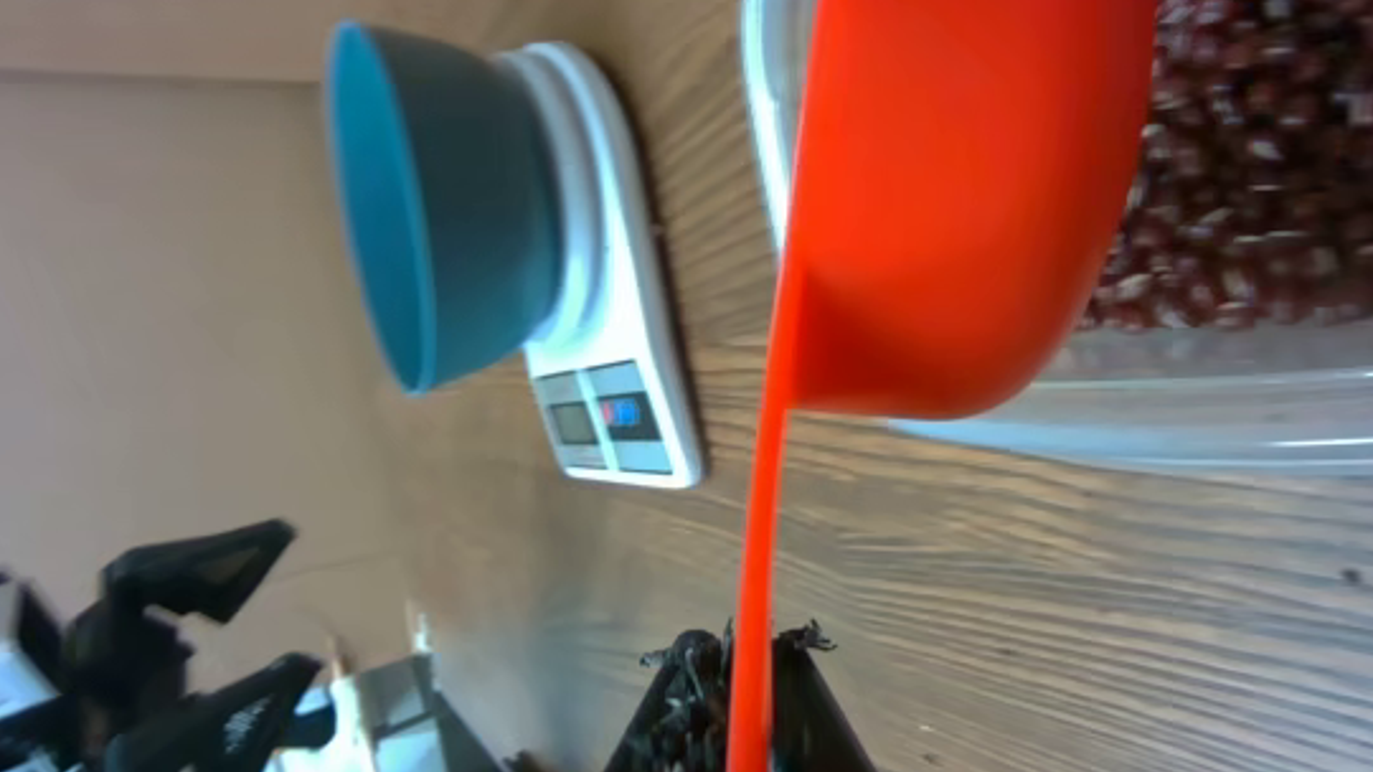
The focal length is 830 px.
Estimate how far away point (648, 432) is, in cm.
37.9
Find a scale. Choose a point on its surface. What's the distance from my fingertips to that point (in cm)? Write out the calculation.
Where the fingertips would meet: pixel (757, 677), depth: about 9.5 cm
Scale: pixel (600, 351), depth: about 39.4 cm
Forward = object depth - fingertip depth = 39.4 - 9.5 = 29.9 cm
Right of the fingertips: about -7.6 cm
Down from the fingertips: about -4.6 cm
Total distance = sqrt(forward^2 + right^2 + down^2) = sqrt(29.9^2 + (-7.6)^2 + (-4.6)^2) = 31.2 cm
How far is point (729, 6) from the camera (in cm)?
30.0
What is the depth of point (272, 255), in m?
1.01
